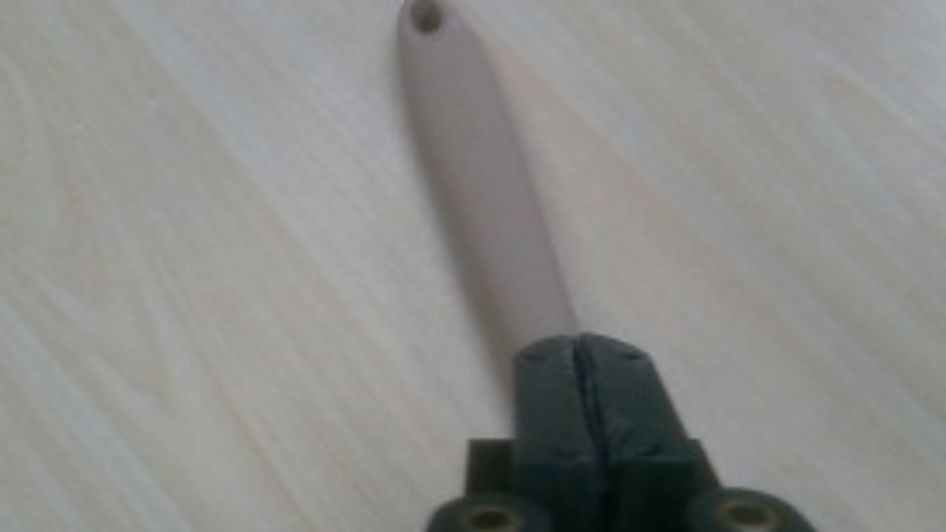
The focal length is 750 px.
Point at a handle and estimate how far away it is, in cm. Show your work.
Position in the image: (481, 157)
Edge pixels: (434, 197), (528, 163)
Apparent size = sqrt((528 - 434)^2 + (197 - 163)^2) = 100 px
True size ≈ 2.6 cm
Depth = focal length * true size / apparent size = 750 * 2.6 / 100 = 19.5 cm
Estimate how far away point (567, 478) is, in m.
0.076
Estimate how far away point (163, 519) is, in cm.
16.4
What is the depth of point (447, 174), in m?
0.194
